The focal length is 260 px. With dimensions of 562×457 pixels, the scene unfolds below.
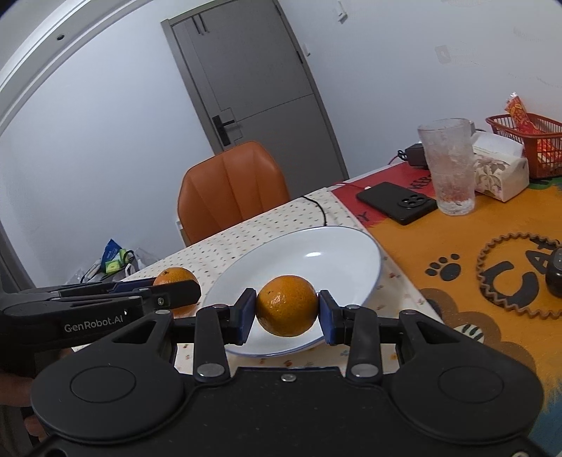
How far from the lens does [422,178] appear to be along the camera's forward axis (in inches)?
18.48

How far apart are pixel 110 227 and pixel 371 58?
222.9 cm

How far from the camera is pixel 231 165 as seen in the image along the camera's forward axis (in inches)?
42.18

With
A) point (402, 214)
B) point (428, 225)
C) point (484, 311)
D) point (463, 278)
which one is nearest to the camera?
point (484, 311)

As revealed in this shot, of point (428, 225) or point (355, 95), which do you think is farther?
point (355, 95)

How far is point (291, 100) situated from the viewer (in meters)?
1.775

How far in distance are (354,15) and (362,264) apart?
111.7 centimetres

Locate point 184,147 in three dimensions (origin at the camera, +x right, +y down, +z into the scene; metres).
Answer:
(-0.783, -0.630, 1.785)

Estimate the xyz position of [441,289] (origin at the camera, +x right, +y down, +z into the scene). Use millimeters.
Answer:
(152, 57, 225)

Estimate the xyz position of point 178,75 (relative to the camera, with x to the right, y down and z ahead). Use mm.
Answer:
(-821, -1157, 1571)

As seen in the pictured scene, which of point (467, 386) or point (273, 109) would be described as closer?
point (467, 386)

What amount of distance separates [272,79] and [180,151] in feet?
2.846

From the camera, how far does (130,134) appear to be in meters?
1.658

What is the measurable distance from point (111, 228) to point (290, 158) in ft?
5.312

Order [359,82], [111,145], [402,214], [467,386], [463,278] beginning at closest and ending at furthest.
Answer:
[467,386], [463,278], [402,214], [359,82], [111,145]

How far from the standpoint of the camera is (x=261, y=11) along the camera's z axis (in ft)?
4.808

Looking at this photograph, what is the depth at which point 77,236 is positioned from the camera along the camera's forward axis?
1.832m

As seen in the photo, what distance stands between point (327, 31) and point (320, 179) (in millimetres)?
1146

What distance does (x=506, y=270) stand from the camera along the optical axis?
0.197 m

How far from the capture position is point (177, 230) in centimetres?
198.8

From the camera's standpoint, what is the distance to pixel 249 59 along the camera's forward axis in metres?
1.612

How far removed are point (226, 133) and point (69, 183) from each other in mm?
1500
